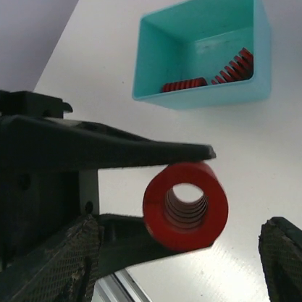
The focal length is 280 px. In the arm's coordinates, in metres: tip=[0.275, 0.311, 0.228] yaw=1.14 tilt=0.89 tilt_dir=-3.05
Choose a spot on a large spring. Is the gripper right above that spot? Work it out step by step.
Large spring: at (185, 207)
Where the gripper would land: (188, 230)
Gap right in the image: about -0.007 m
Gap up in the image: about 0.009 m
Image right, in the arm's axes = (cos(yaw), sin(yaw)) = (cos(1.14), sin(1.14)) = (0.418, 0.909)
Image up, in the arm's axes = (-sin(yaw), cos(yaw)) = (-0.909, 0.418)
Move = gap right * image right + gap up * image up = -0.007 * (0.418, 0.909) + 0.009 * (-0.909, 0.418) = (-0.011, -0.003) m
Goal = tip + move = (0.275, 0.311) + (-0.011, -0.003) = (0.264, 0.308) m
Length of the move = sqrt((-0.011)^2 + (-0.003)^2) = 0.011 m
Lined up (within 0.02 m)? 0.011 < 0.02, so yes
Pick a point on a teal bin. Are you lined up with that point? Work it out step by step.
Teal bin: at (261, 39)
Where the gripper would land: (188, 230)
Gap right in the image: about -0.001 m
Gap up in the image: about 0.167 m
Image right, in the arm's axes = (cos(yaw), sin(yaw)) = (cos(1.14), sin(1.14)) = (0.418, 0.909)
Image up, in the arm's axes = (-sin(yaw), cos(yaw)) = (-0.909, 0.418)
Move = gap right * image right + gap up * image up = -0.001 * (0.418, 0.909) + 0.167 * (-0.909, 0.418) = (-0.152, 0.069) m
Goal = tip + move = (0.275, 0.311) + (-0.152, 0.069) = (0.123, 0.380) m
Length of the move = sqrt((-0.152)^2 + 0.069^2) = 0.167 m
Lined up (within 0.02 m)? 0.167 >= 0.02, so no
